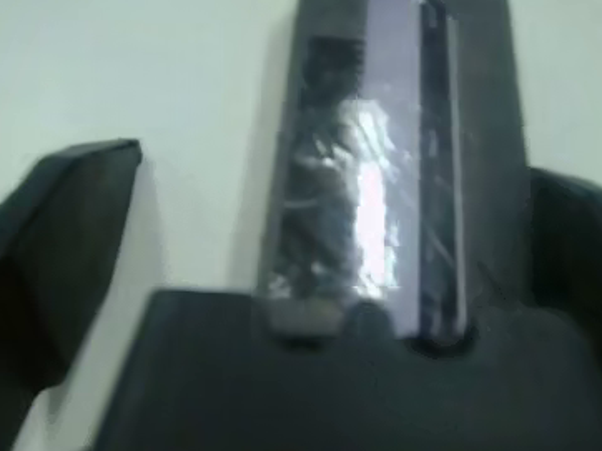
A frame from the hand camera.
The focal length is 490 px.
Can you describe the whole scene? A dark grey or black object with a glossy, reflective panel stands out against a plain whitish surface. Black parts, probably the gripper's, fill the bottom of the view and show at the left and right edges. The image is blurry, so fine details can't be made out.
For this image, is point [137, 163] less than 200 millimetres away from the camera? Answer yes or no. yes
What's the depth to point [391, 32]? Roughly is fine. Estimated at 103 millimetres.
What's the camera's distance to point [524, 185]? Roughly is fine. Somewhere near 97 millimetres.
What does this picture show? A blurry close-up shows a dark object with a shiny, plastic-looking front on a pale surface, with black gripper parts around the edges.
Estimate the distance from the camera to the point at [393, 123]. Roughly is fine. 95 millimetres from the camera.
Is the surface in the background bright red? No, it's whitish.
